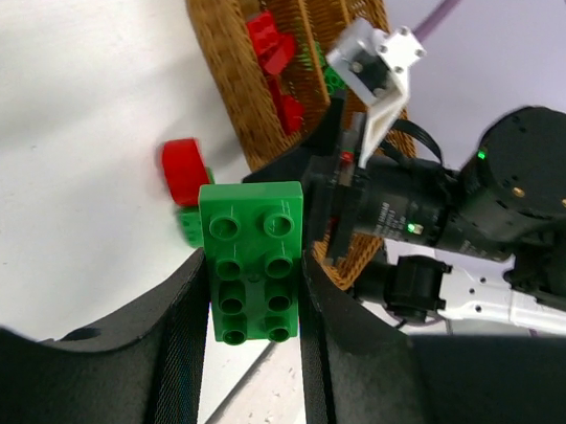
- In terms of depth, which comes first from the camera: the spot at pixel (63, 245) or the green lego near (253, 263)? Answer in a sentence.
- Of the spot at pixel (63, 245) and the green lego near (253, 263), nearest the camera position is the green lego near (253, 263).
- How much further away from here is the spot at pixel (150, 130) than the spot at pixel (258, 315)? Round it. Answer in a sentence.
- Relative to the camera, the spot at pixel (150, 130) is deeper than the spot at pixel (258, 315) by 22 centimetres.
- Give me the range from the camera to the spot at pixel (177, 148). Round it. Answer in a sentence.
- From where the picture was taken, the spot at pixel (177, 148) is about 35 centimetres away.
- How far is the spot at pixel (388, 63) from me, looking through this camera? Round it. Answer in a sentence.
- The range from the camera to the spot at pixel (388, 63) is 22 centimetres.
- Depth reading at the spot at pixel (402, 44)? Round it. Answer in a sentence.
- The photo places the spot at pixel (402, 44) at a depth of 22 centimetres.
